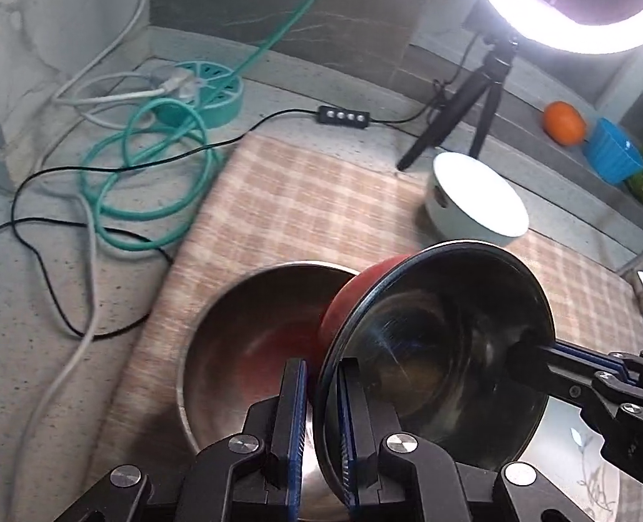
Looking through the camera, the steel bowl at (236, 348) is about 216 mm away.
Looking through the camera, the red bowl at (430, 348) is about 168 mm away.
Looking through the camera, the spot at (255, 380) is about 221 mm away.
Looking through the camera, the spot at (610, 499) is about 223 mm away.
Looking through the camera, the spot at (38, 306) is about 248 mm away.
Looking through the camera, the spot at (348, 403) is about 97 mm away.
